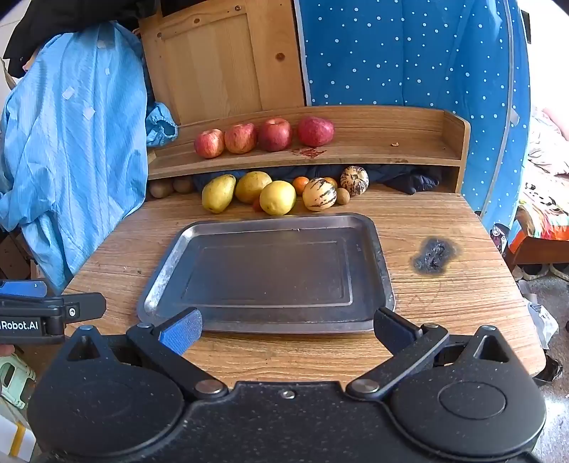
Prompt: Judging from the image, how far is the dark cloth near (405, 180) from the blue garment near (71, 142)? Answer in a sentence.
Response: The distance from the dark cloth to the blue garment is 0.632m.

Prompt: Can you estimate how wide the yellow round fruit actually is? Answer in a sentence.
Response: For the yellow round fruit, the width is 0.058m.

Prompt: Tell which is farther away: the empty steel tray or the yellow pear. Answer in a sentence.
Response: Between the empty steel tray and the yellow pear, the greater distance from the camera belongs to the yellow pear.

